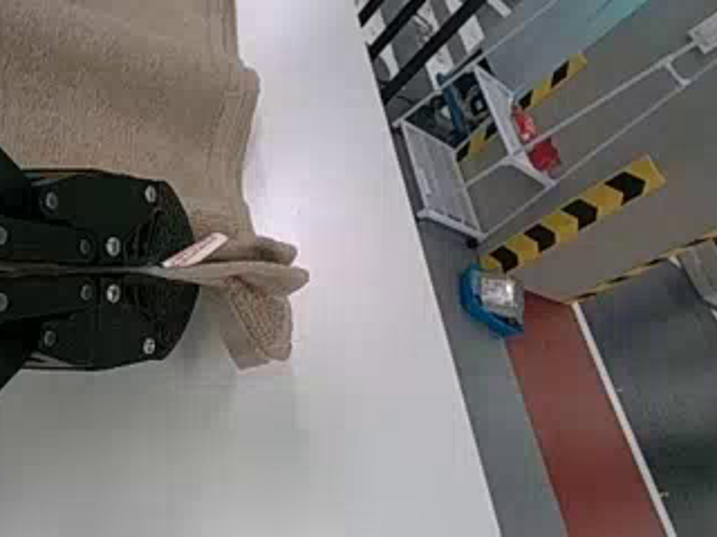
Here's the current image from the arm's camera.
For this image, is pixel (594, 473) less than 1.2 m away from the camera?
No.
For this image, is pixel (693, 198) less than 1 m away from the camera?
No.
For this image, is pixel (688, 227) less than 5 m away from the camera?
Yes.
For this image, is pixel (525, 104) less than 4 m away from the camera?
Yes.
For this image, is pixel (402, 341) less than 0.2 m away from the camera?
No.
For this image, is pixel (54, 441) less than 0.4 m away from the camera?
Yes.
